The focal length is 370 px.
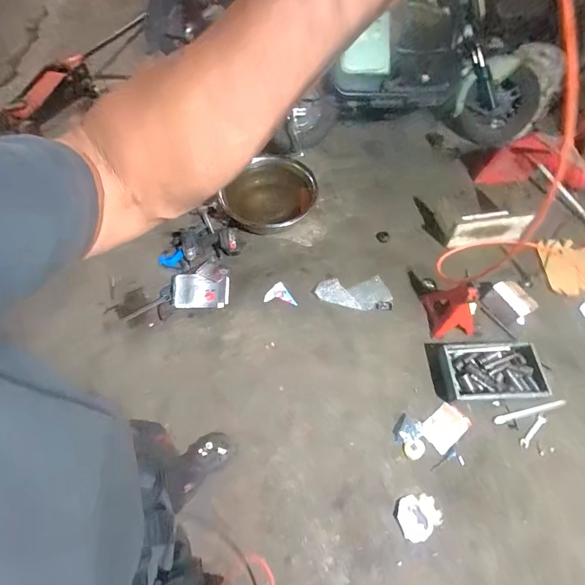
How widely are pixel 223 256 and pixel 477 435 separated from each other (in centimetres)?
123.4

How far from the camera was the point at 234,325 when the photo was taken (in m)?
1.517

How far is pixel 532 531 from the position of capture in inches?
48.38

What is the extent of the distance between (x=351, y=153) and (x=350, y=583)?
1.840 metres

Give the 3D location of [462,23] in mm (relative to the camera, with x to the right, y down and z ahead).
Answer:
(848, -1344, 1859)

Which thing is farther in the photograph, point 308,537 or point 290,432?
point 290,432

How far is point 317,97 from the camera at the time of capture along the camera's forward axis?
5.866ft

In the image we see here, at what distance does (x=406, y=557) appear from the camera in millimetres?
1151

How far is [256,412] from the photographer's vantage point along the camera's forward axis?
1387 mm

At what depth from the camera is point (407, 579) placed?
1.121m

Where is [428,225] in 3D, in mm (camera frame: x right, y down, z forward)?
(637, -313, 1740)

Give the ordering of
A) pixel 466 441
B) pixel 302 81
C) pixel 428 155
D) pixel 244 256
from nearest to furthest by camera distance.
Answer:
pixel 302 81 < pixel 466 441 < pixel 244 256 < pixel 428 155

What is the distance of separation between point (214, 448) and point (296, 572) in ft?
1.490

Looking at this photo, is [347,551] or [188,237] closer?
[347,551]

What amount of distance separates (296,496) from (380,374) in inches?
20.86

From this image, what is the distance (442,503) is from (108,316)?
1378mm

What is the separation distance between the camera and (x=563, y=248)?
65.74 inches

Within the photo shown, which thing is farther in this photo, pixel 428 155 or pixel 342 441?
pixel 428 155

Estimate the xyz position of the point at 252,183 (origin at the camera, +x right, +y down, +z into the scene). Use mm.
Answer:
(-193, -527, 1798)

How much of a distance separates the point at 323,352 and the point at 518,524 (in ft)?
2.822

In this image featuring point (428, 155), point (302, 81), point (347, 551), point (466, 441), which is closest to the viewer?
point (302, 81)

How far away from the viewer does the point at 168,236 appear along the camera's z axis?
1.746 meters

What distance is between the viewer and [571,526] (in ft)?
3.971
